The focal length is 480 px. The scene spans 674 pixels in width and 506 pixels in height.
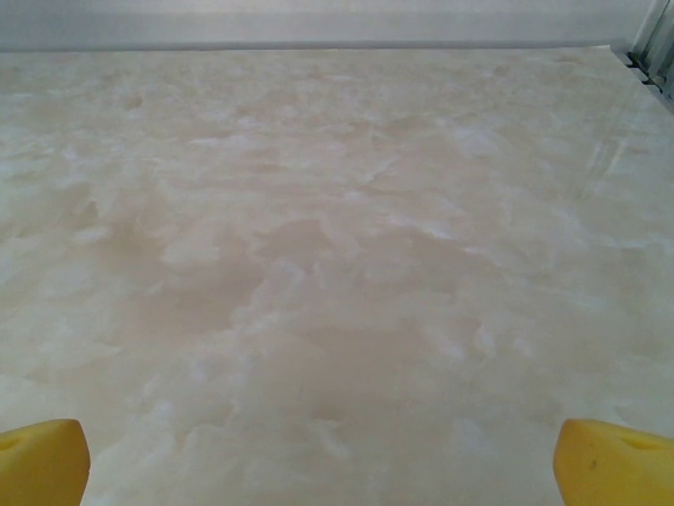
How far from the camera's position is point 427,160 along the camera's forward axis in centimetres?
28.9

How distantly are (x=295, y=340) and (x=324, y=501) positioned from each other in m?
0.07

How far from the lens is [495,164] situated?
0.944 ft

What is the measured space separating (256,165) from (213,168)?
25mm

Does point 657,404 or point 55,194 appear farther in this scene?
point 55,194

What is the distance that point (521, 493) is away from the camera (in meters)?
0.16

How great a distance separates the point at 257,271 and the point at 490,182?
0.14m

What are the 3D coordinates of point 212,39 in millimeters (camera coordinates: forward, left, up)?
(421, 110, 189)

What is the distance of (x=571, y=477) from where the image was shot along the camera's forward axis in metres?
0.09

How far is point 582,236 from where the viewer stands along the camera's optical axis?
0.25 meters

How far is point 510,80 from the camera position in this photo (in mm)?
362

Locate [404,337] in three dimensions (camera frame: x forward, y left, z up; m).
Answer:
(0.201, -0.028, -0.036)

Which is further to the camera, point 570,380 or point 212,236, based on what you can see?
point 212,236

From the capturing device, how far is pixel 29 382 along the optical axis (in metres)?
0.18

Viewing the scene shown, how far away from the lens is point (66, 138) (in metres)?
0.30

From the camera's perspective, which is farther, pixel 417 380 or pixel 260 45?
pixel 260 45

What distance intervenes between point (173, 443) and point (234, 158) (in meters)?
0.17

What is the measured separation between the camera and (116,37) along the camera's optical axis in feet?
1.36

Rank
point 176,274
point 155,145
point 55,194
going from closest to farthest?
point 176,274
point 55,194
point 155,145

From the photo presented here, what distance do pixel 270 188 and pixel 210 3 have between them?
0.23m

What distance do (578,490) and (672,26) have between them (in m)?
0.46

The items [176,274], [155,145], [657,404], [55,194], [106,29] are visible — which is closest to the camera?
[657,404]

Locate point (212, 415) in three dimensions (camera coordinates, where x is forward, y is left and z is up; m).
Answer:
(0.175, 0.046, -0.061)
